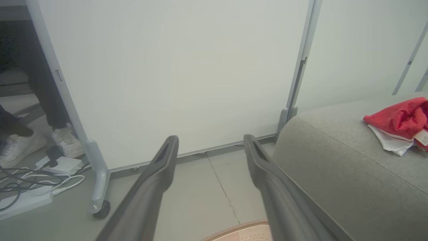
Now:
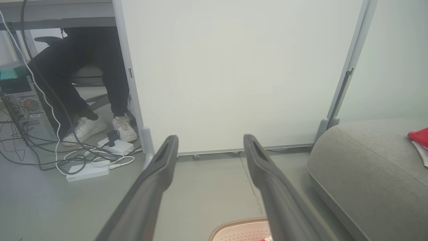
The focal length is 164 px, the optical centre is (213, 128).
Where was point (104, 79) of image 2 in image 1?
[32, 85]
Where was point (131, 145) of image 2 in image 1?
[79, 161]
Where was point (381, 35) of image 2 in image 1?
[329, 24]
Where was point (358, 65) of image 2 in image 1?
[310, 53]
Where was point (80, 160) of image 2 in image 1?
[12, 190]
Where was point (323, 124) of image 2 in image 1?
[284, 113]
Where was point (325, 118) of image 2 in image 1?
[285, 108]
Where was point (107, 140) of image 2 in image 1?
[47, 159]
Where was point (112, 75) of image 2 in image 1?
[42, 80]
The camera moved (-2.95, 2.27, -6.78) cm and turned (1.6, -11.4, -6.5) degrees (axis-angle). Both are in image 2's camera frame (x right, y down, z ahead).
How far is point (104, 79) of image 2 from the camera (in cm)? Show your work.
In image 1: (32, 85)
Lens distortion: too large to triangulate
Depth ≈ 103.8 cm
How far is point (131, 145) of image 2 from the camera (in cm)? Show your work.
In image 1: (79, 161)
Lens distortion: too large to triangulate
Depth ≈ 106.1 cm
